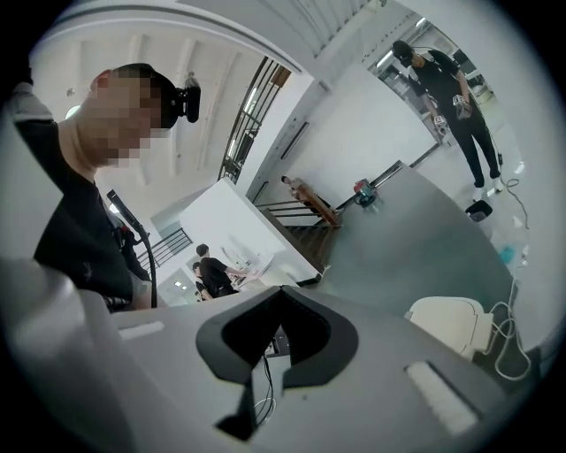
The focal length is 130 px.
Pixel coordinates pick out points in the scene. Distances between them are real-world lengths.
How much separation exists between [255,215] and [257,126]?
8.310 ft

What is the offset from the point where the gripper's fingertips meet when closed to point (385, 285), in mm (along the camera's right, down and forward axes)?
(916, 496, 851)

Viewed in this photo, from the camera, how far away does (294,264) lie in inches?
76.12

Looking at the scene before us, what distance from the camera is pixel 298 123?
2.94m

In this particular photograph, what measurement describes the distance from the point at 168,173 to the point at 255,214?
18.896 ft

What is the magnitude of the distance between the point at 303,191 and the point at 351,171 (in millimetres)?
1449

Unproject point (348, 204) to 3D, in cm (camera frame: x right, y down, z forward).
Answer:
(181.9, -51.8, 349.5)

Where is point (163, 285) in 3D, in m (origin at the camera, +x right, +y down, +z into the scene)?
(-4.448, 2.311, 3.753)

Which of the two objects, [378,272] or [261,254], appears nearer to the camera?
[378,272]

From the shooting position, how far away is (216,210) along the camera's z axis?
2.36 m

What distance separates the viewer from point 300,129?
9.165ft

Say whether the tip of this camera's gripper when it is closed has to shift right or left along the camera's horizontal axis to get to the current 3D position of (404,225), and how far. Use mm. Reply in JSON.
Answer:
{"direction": "right", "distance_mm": 1432}

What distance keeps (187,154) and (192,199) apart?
1.97 meters

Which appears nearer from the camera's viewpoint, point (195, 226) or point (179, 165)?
point (195, 226)

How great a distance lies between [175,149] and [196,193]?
2.06 m

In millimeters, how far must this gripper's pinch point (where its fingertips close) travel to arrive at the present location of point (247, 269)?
2452

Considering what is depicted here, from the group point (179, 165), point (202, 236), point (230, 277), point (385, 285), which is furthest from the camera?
point (179, 165)

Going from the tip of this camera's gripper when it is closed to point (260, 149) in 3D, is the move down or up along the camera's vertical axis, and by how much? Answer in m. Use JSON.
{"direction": "up", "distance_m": 1.788}

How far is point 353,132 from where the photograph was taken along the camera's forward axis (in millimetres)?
2604

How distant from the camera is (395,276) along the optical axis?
0.92 meters

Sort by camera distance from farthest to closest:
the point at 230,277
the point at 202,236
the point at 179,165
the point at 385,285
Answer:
the point at 179,165 → the point at 202,236 → the point at 230,277 → the point at 385,285

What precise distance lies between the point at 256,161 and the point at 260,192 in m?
1.55

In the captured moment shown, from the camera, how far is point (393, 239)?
126.8 cm

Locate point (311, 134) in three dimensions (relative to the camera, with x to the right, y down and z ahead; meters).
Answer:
(0.759, -2.325, 3.074)

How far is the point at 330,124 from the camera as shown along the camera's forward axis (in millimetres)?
2747

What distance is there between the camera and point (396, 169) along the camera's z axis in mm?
2383

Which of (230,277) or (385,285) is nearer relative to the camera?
(385,285)
